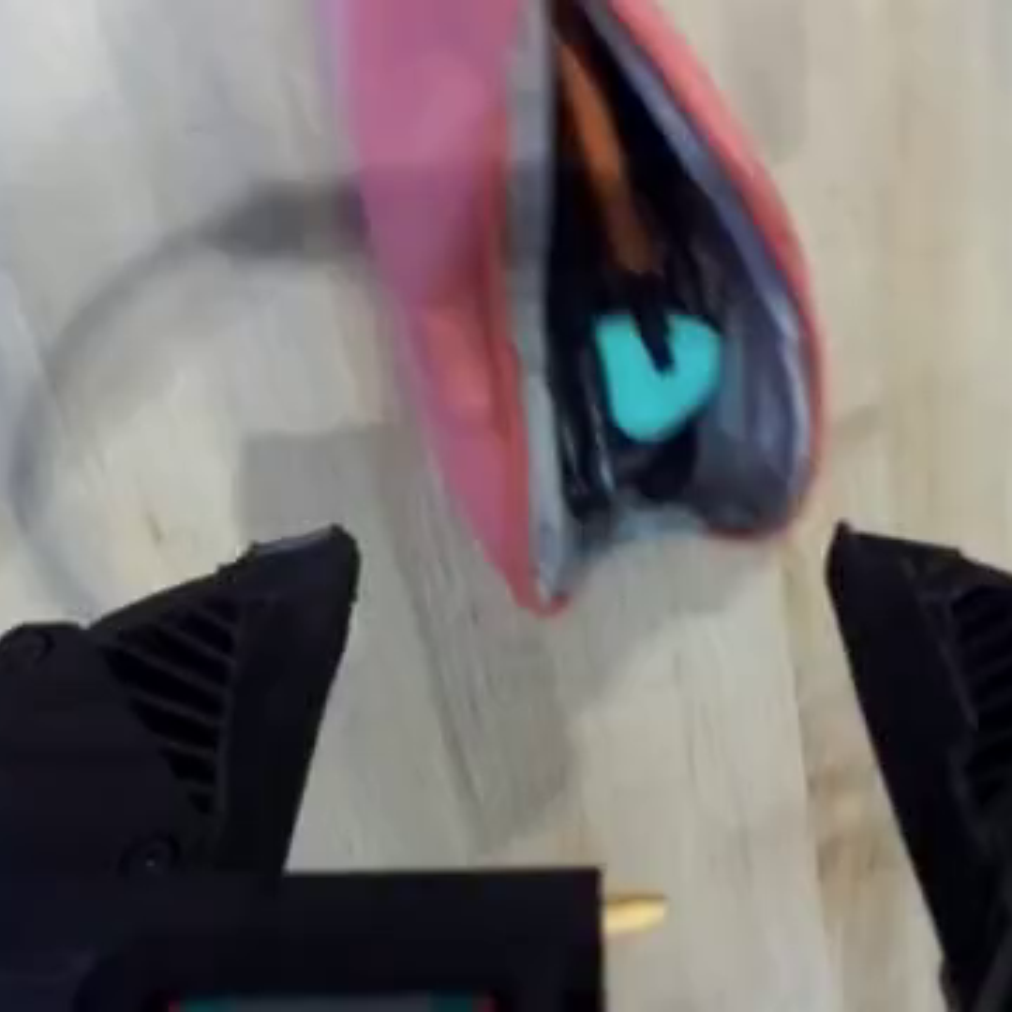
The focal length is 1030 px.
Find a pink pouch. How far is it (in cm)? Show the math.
Location: (482, 215)
Opposite edges: (391, 317), (786, 216)
Apparent size = sqrt((786 - 391)^2 + (317 - 216)^2) = 408 px
Real size: about 10.9 cm
Distance = focal length * real size / apparent size = 1030 * 10.9 / 408 = 27.5 cm
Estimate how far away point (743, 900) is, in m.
0.431
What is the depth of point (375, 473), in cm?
34.9
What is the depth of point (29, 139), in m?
0.301
